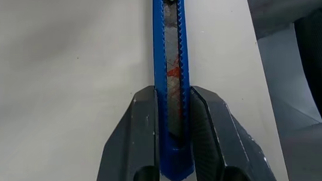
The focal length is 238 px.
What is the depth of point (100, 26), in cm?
11.1
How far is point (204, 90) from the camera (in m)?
0.092
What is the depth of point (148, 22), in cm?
11.3
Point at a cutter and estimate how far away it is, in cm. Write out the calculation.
Pixel: (169, 54)
Edges: (153, 58), (188, 57)
Size in pixels = √((188 − 153)² + (58 − 57)²) = 35 px
Actual size ≈ 1.5 cm
Distance from the camera = focal length × actual size / size in pixels = 238 × 1.5 / 35 = 10.2 cm
